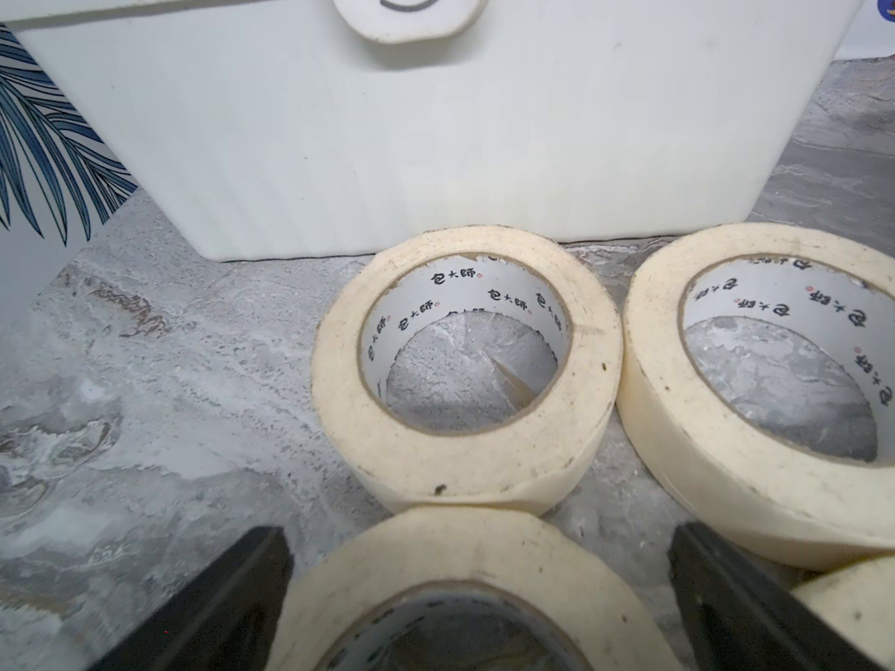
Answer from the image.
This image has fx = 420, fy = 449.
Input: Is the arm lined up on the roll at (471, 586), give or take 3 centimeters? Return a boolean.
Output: true
